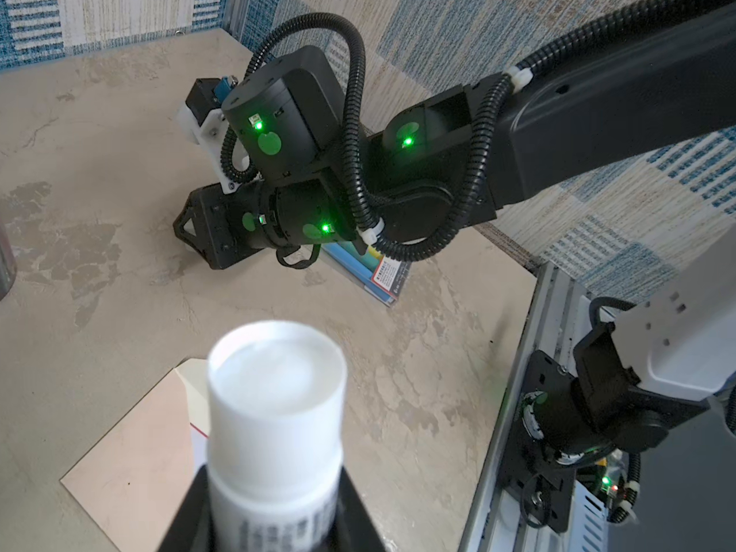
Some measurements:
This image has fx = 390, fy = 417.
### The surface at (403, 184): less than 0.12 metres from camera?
no

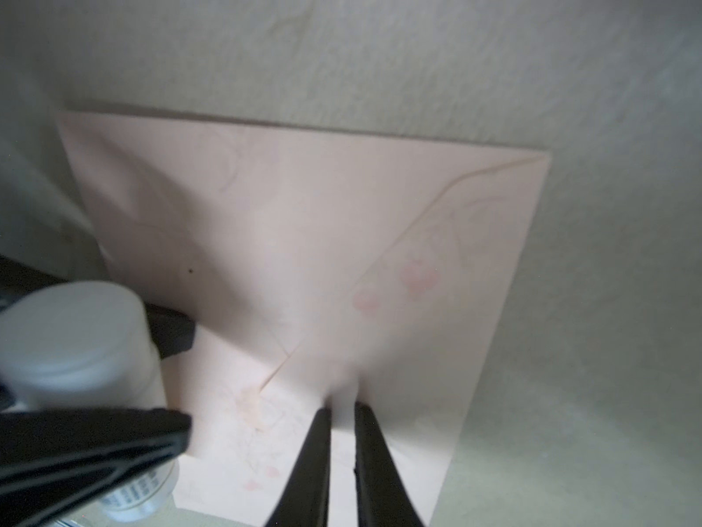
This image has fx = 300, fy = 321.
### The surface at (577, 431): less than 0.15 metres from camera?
yes

